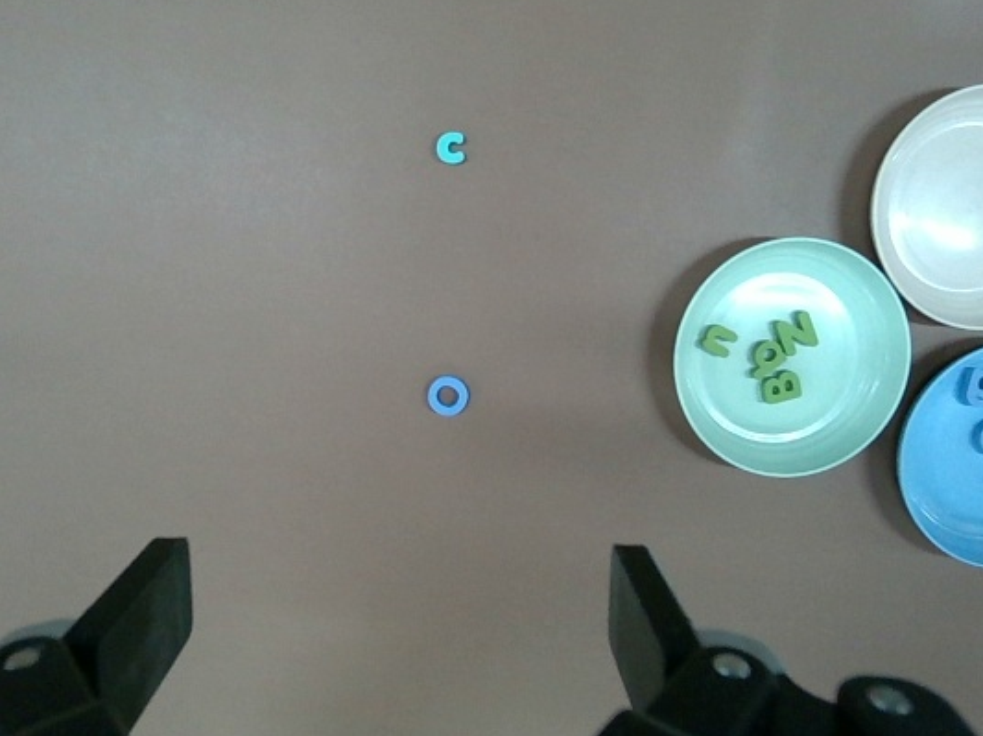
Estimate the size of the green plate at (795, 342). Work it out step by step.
True span ≈ 19.6 cm
Opposite edges: (792, 238), (792, 474)
Apparent span = 474 − 238 = 236 px
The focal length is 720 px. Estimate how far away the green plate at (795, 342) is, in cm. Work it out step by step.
Depth = focal length × true span / apparent span = 720 × 19.6 / 236 = 59.8 cm
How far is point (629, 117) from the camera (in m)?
0.578
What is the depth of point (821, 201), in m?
0.590
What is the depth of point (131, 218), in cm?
57.3
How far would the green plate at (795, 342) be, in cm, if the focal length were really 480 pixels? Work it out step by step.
Depth = focal length × true span / apparent span = 480 × 19.6 / 236 = 39.9 cm
